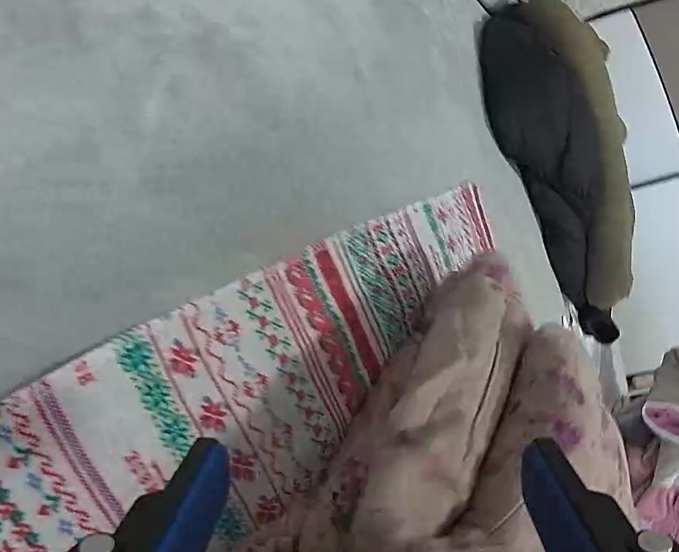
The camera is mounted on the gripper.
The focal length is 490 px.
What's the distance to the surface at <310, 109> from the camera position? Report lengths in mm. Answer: roughly 325 mm
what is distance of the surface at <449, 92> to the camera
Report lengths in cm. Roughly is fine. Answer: roughly 57 cm
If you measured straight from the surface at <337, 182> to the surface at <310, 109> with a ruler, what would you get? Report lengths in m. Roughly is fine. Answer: roughly 0.05 m
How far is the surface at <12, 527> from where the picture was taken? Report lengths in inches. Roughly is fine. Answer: roughly 5 in
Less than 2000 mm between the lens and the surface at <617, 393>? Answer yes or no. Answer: yes
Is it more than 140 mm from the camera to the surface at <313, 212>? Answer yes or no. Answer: yes
